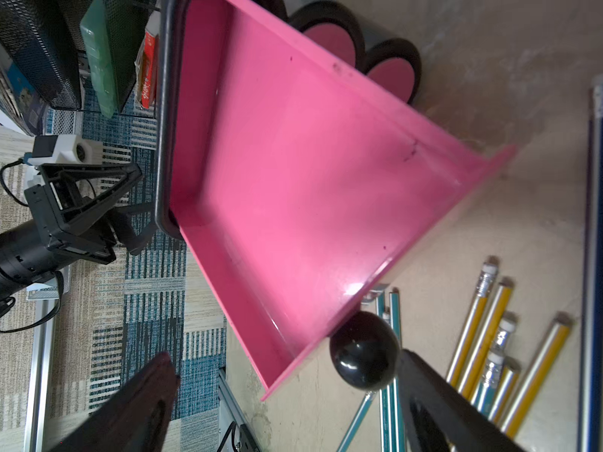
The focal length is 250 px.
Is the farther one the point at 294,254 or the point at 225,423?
the point at 225,423

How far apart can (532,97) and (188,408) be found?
891mm

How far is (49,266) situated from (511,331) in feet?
1.278

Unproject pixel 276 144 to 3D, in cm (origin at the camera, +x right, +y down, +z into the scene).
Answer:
(-1.5, -4.6, 15.0)

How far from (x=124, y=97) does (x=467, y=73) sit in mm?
610

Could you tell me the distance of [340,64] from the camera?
0.271 feet

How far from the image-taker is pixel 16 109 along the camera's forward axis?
360 mm

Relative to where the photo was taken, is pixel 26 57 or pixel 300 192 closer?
pixel 300 192

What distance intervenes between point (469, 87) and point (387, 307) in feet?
0.560

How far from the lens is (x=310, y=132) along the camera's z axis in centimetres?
13.2

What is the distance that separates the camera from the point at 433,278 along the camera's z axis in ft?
0.657

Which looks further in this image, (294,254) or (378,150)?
(294,254)

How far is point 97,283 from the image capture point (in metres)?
0.595

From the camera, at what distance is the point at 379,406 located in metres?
0.242

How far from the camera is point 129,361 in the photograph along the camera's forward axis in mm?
626

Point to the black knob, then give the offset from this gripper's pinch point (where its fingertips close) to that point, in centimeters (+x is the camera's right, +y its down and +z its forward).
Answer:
(363,353), offset (3.2, 0.0, 1.3)

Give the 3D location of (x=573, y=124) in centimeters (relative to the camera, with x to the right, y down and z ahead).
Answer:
(13.9, -4.9, 14.0)

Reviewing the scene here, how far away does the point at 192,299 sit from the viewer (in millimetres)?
708
